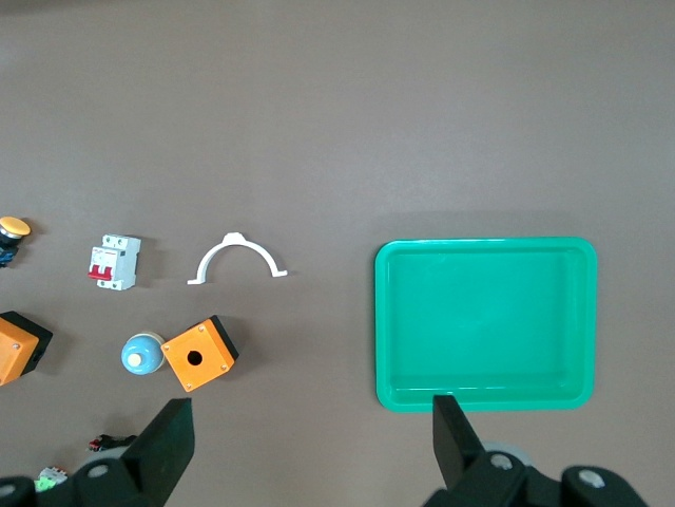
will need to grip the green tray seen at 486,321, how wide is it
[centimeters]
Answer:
33.1cm
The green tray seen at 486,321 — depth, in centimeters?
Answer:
64.0cm
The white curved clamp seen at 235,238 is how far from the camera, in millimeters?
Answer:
619mm
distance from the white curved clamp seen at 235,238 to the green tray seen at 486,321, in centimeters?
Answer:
41.0cm
